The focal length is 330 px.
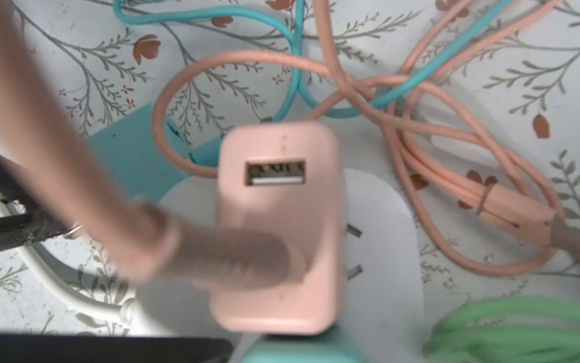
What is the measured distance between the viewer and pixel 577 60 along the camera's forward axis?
139 mm

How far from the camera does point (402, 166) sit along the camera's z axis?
0.14m

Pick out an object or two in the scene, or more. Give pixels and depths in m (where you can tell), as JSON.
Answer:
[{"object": "pink plug", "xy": [280, 205]}, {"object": "white socket", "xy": [384, 246], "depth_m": 0.110}]

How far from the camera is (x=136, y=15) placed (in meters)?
0.19

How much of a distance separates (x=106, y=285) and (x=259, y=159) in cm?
12.3

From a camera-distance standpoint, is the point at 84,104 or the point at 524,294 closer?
the point at 524,294

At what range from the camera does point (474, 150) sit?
137mm

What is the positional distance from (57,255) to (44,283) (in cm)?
1.3

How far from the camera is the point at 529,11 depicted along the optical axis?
0.15m

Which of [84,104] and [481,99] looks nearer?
[481,99]

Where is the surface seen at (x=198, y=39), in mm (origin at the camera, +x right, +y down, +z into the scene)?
(-45, -66, 180)

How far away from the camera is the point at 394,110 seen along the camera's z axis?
0.15 m

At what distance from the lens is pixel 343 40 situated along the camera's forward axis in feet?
0.54

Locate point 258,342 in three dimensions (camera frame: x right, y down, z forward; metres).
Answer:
(-0.006, 0.031, 0.066)

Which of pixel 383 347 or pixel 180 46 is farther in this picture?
pixel 180 46

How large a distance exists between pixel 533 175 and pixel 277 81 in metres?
0.11

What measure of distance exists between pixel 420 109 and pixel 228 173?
10.8 cm

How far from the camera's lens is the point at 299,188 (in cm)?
6.5
